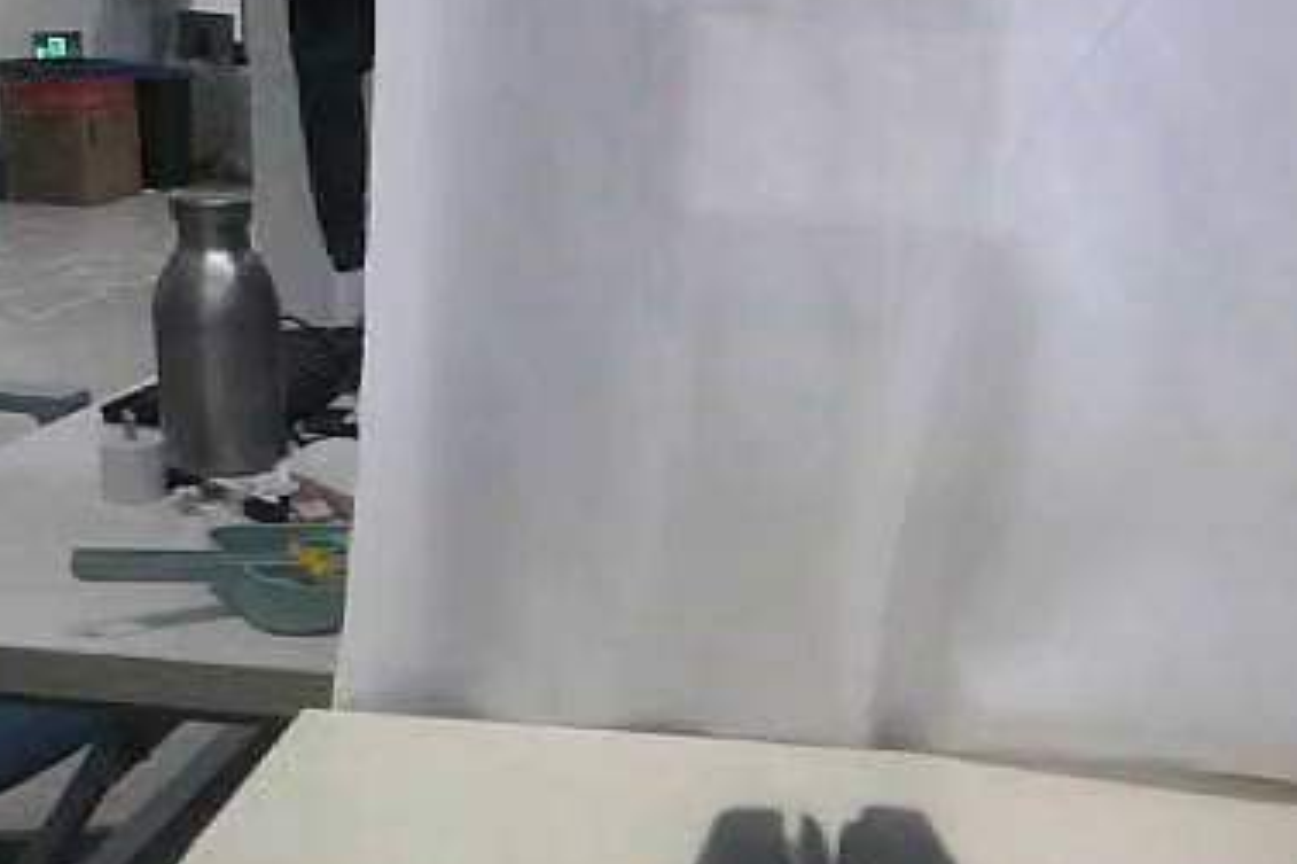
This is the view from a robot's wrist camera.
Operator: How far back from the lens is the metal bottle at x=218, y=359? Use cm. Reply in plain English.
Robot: Measured from the camera, the metal bottle at x=218, y=359 is 107.8 centimeters away.
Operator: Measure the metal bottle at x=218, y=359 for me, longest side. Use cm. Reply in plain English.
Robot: The estimate for the length of the metal bottle at x=218, y=359 is 17.6 centimeters.
